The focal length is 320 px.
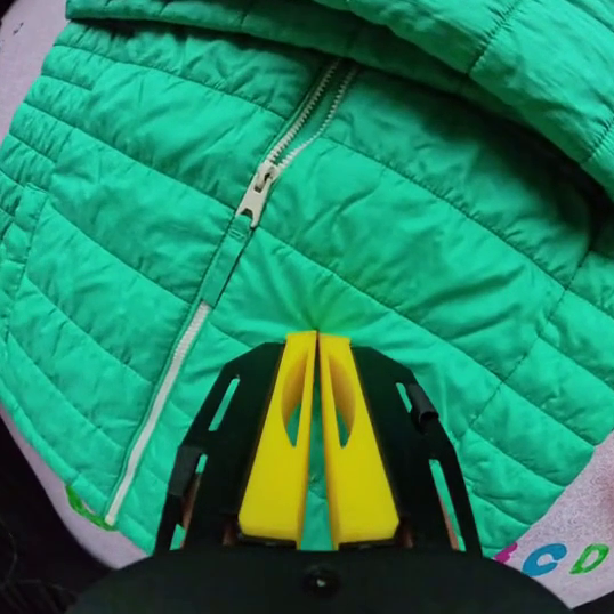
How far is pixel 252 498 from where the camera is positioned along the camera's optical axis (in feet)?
0.197

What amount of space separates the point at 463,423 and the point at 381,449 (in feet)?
0.254

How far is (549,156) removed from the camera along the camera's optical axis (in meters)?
0.104

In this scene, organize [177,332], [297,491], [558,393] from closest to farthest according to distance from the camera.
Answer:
[297,491] → [558,393] → [177,332]

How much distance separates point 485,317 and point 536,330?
0.025 meters

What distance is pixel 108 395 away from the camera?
16.4 cm

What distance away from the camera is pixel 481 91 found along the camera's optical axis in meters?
0.096

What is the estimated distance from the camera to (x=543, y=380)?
0.114 metres

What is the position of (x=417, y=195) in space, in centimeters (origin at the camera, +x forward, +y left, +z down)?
(12.0, -4.4, -4.5)

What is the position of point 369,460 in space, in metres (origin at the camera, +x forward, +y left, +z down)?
(0.069, -0.014, 0.036)

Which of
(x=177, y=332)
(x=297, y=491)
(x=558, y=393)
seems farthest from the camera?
(x=177, y=332)

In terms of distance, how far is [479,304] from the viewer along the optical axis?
0.118m

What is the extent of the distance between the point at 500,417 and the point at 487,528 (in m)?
0.065

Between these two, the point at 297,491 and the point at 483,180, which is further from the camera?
the point at 483,180

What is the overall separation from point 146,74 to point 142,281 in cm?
11.7

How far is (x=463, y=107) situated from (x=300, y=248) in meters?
0.094

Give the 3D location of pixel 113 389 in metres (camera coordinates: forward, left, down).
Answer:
(0.163, 0.113, 0.046)

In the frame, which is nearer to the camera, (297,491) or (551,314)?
(297,491)

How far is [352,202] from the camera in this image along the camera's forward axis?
4.98 inches

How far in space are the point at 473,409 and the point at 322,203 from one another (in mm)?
109

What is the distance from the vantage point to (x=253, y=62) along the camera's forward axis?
5.16 inches

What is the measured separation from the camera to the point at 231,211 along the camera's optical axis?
0.142 metres

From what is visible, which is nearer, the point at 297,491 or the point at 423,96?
the point at 297,491
